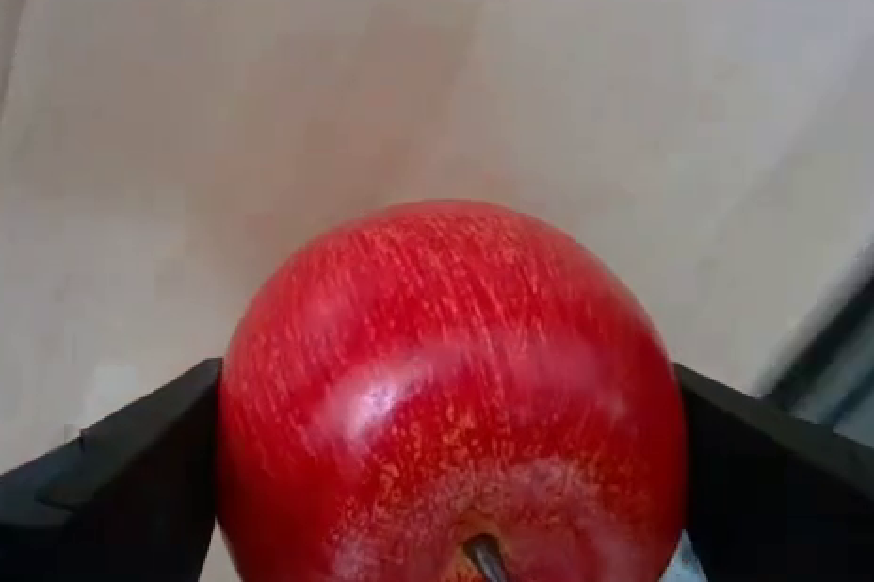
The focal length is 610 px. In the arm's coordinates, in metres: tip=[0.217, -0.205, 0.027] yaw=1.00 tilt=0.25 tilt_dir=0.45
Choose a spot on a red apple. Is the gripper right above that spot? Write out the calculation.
Red apple: pixel (453, 415)
Going straight down, the gripper lands at: (455, 392)
Offset right in the image ≈ -0.009 m
Offset up in the image ≈ 0.019 m (measured parallel to the ground, though from here the point appears below the landing spot)
Image right, in the arm's axes = (cos(yaw), sin(yaw)) = (cos(1.00), sin(1.00)) = (0.540, 0.841)
Image up, in the arm's axes = (-sin(yaw), cos(yaw)) = (-0.841, 0.540)
Move = offset right × image right + offset up × image up = -0.009 × (0.540, 0.841) + 0.019 × (-0.841, 0.540) = (-0.021, 0.003) m
Target = tip + move = (0.217, -0.205) + (-0.021, 0.003) = (0.196, -0.202) m
Distance to move = √((-0.021)² + 0.003²) = 0.021 m
Lined up (within 0.02 m)? 0.021 ≥ 0.02, so no
